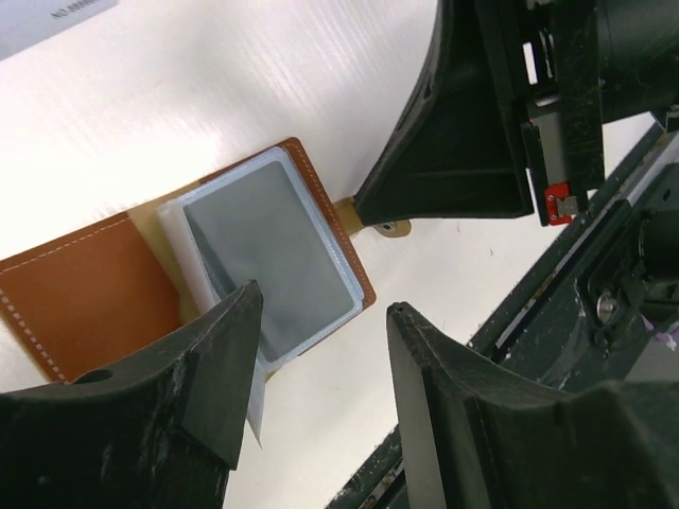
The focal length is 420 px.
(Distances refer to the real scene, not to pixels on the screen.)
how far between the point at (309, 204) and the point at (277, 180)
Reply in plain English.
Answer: The distance is about 0.7in.
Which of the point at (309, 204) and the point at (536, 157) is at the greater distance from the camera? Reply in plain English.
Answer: The point at (309, 204) lies farther out.
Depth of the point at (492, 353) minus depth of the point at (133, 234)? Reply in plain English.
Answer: Around 5.0in deeper.
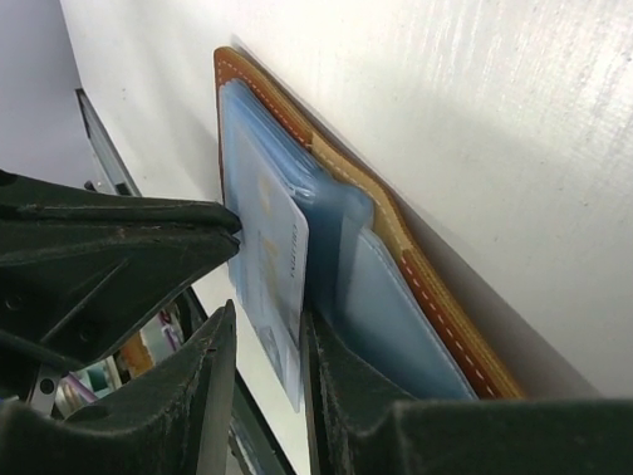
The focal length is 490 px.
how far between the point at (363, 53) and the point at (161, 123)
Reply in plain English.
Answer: The distance is about 8.1in.
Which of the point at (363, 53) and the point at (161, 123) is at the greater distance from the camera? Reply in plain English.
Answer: The point at (161, 123) lies farther out.
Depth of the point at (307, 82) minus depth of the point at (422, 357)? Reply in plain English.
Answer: Around 1.0in deeper.
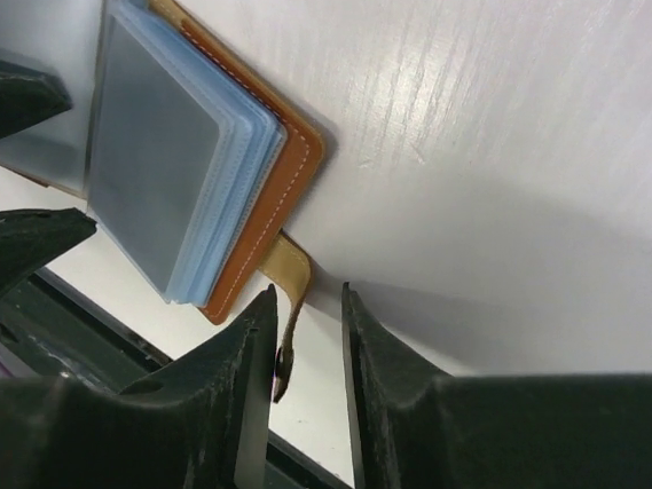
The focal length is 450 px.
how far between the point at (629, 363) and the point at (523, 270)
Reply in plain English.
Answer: The distance is about 1.4in.
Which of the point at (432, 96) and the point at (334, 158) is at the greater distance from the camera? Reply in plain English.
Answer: The point at (334, 158) lies farther out.
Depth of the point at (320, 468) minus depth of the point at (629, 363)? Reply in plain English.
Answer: Around 4.5in deeper.
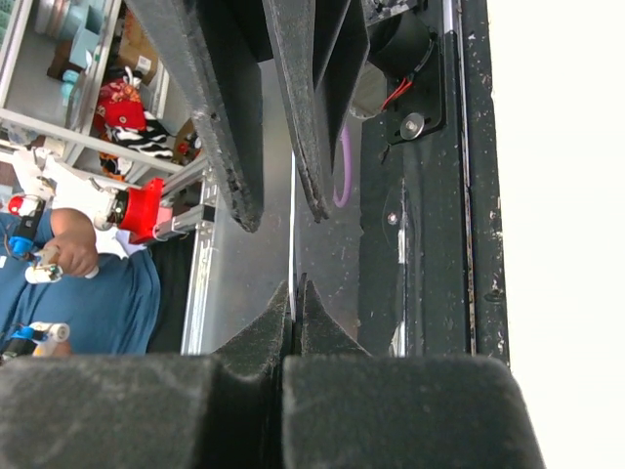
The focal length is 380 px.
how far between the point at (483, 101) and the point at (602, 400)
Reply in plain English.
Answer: The distance is about 10.3in.
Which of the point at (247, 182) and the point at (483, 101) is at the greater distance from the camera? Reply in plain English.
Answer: The point at (483, 101) lies farther out.
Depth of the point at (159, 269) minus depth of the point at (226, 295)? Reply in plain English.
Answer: Around 14.4in deeper.
